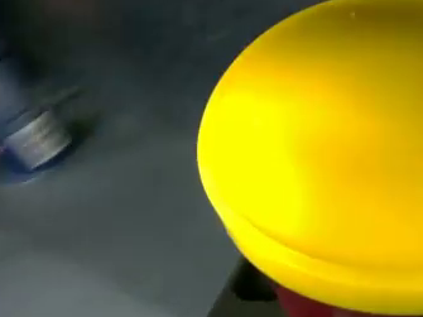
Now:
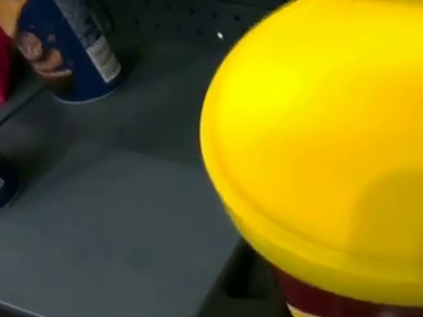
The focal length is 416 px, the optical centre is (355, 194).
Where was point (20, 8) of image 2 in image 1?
out of view
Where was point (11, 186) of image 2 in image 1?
out of view
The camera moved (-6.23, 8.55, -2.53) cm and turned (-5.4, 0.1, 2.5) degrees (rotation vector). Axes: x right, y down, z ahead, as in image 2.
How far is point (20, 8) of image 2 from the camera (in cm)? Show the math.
Same point in image 1: out of view, so can't triangulate
Estimated depth ~ 29.7 cm
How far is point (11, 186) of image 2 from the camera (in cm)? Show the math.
Same point in image 1: out of view, so can't triangulate
Estimated depth ~ 29.8 cm
